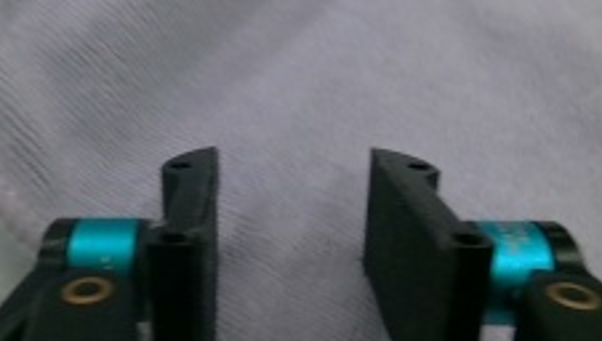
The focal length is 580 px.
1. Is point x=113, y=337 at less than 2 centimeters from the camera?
No.
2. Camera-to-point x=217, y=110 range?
11.3 centimeters.
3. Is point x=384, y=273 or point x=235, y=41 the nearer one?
Point x=384, y=273.
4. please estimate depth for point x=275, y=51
12.7 centimeters.
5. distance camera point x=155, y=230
7.3 centimeters.
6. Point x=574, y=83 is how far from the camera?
14.2 centimeters.
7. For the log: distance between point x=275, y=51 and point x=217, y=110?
2.3 centimeters.
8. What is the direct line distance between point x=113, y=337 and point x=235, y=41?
8.1 centimeters.
